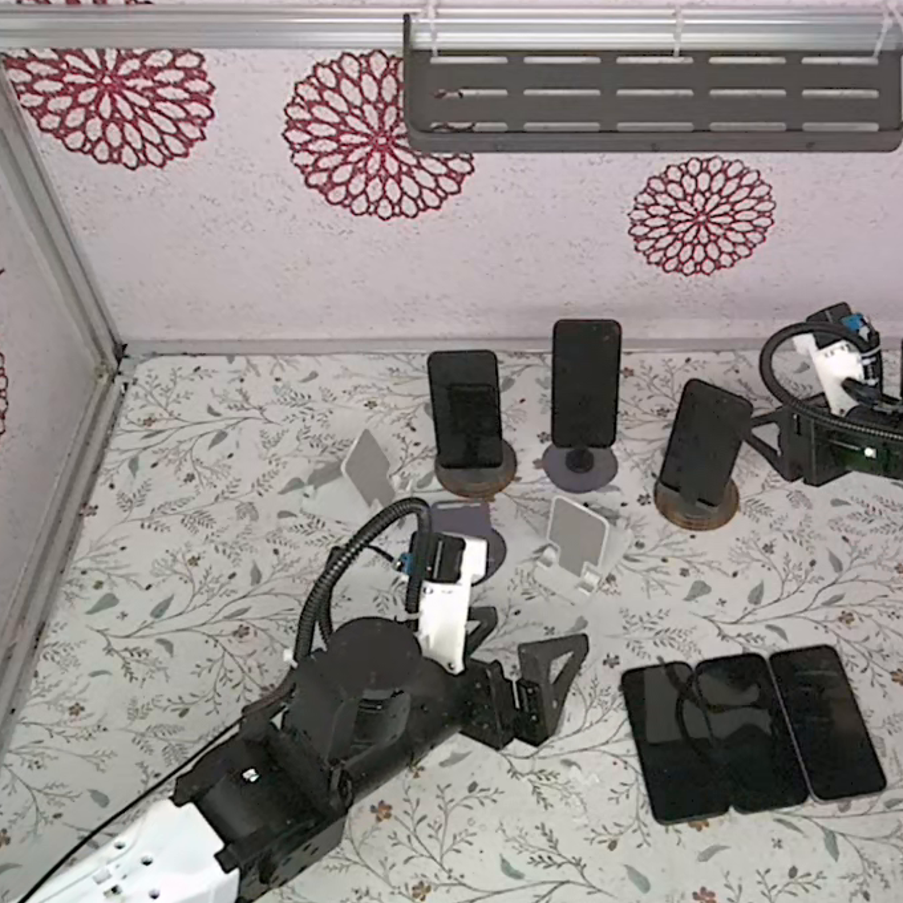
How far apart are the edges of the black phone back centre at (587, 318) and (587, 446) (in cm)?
14.2
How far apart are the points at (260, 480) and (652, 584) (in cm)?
45.1
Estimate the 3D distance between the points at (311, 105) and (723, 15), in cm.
42.6
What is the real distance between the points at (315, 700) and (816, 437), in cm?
47.4
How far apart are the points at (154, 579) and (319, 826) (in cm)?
53.2
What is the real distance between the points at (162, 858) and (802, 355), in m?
0.613
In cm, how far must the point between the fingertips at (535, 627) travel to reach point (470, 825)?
23.1
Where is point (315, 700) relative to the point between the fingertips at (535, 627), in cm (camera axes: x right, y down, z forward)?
-12.4, 0.2, -20.4
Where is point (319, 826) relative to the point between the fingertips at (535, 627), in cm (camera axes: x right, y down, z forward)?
-12.6, 8.0, -18.8
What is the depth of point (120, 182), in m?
1.094
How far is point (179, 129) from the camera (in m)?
1.046
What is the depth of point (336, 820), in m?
0.578
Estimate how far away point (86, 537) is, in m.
1.073
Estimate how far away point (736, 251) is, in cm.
119.1
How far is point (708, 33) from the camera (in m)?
0.950
